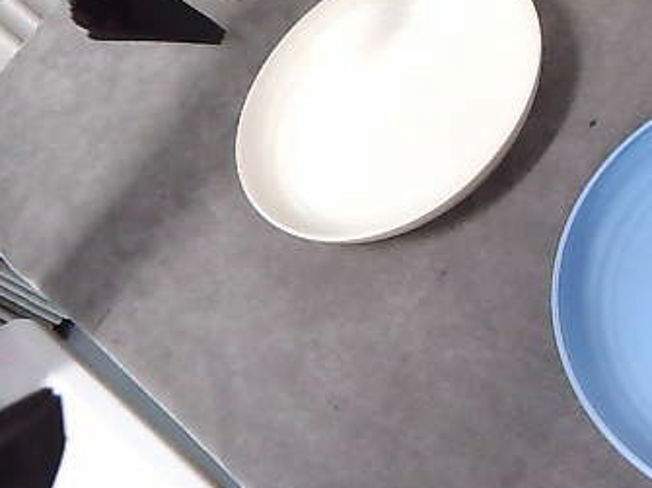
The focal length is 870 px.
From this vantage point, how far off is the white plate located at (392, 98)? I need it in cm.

Approximately 52.4 cm

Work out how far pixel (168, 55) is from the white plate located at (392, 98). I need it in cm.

Approximately 23.1 cm

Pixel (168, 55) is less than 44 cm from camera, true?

No

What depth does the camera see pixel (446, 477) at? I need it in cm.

Approximately 40.2 cm

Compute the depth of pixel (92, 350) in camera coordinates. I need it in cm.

Approximately 57.8 cm

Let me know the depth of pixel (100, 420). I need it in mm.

Approximately 540 mm

